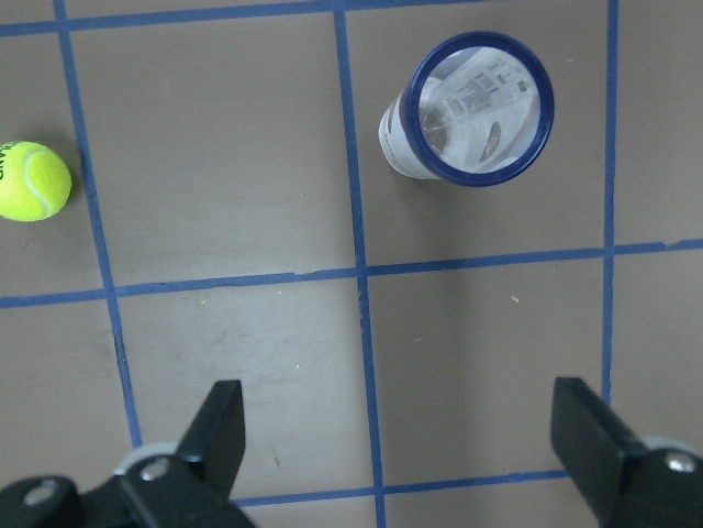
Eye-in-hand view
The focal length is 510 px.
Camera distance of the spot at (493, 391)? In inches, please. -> 20.5 inches
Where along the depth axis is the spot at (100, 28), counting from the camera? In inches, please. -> 17.3 inches
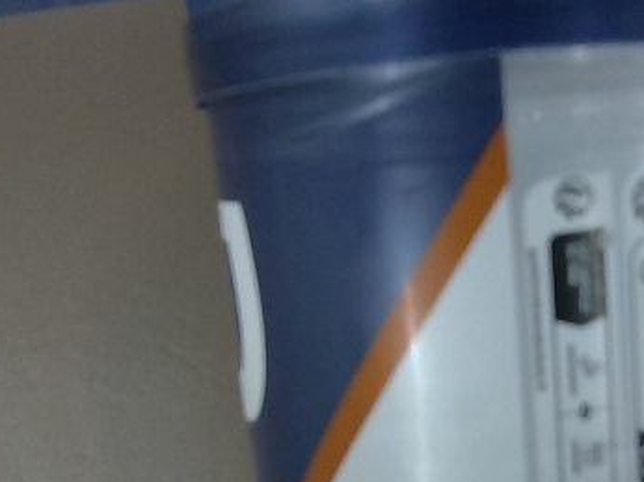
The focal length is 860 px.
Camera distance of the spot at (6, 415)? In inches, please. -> 6.8 inches
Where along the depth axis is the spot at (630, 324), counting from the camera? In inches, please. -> 3.6 inches
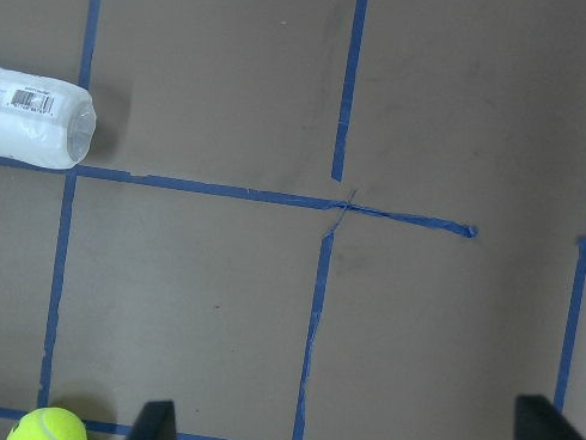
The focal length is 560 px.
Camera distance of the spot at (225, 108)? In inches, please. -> 20.0 inches
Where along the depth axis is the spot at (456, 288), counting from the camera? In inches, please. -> 20.2 inches
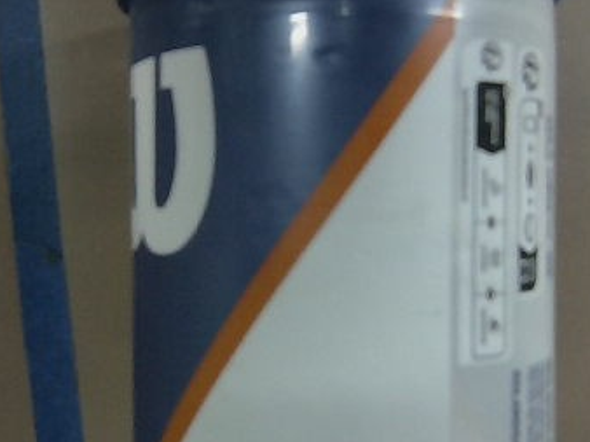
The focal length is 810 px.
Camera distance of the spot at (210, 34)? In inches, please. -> 4.2 inches
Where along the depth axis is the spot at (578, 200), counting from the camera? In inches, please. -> 7.6 inches
